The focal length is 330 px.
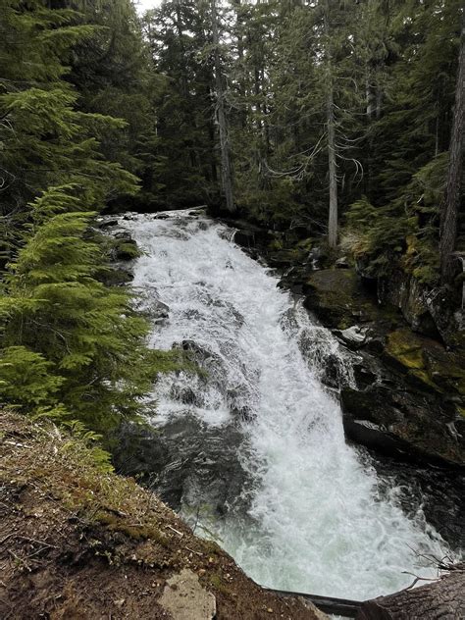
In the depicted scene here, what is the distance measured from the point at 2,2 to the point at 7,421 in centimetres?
608

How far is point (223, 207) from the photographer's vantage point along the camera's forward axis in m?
21.0

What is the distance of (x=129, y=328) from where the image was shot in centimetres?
459

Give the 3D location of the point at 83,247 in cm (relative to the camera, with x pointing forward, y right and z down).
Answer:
(411, -186, -78)

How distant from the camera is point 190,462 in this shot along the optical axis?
6926mm

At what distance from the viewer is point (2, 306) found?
315 cm

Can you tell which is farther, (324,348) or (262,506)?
(324,348)

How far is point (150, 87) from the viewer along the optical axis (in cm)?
1401

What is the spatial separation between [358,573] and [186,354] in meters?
4.66

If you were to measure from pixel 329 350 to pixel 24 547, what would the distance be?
27.9 ft

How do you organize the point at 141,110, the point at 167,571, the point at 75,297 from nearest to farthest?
the point at 167,571
the point at 75,297
the point at 141,110

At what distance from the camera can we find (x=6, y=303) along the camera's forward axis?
3.00 m

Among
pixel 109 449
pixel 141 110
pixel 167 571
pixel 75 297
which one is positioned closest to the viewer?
pixel 167 571

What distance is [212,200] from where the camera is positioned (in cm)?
2327

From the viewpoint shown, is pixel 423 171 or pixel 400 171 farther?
pixel 400 171

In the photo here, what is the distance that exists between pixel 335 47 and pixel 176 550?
16.4 meters

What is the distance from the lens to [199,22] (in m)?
21.8

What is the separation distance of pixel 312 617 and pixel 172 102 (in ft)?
83.5

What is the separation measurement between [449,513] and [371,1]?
16902 millimetres

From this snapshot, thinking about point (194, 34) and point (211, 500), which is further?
point (194, 34)

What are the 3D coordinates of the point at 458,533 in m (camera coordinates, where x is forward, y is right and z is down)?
(5.60, 3.85, 3.80)

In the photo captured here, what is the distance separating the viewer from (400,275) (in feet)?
32.9

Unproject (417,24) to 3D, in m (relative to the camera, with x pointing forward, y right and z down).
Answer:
(10.15, 5.71, -8.84)
